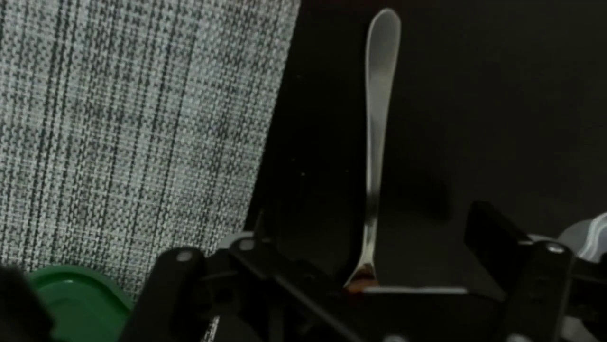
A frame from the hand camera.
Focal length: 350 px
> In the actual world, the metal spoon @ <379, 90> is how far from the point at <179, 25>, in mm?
87
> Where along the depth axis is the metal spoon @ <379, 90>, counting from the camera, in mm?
154
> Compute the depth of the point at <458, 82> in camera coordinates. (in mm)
158
